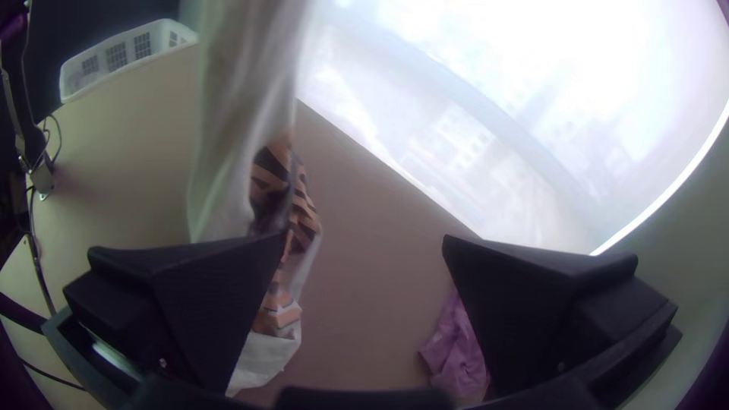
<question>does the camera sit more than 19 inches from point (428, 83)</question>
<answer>yes</answer>
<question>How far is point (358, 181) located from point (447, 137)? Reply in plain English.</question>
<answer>Roughly 13.1 inches.</answer>
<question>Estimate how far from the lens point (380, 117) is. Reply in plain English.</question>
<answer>Roughly 32.3 inches from the viewpoint.</answer>
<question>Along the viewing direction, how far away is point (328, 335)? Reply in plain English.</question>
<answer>13.1 inches or so.</answer>
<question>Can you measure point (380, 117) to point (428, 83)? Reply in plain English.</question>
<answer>They're about 7.9 inches apart.</answer>
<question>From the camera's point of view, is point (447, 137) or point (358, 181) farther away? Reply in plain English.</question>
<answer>Point (447, 137).</answer>
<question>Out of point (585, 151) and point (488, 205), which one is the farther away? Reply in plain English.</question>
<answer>Point (488, 205) is the farther one.</answer>
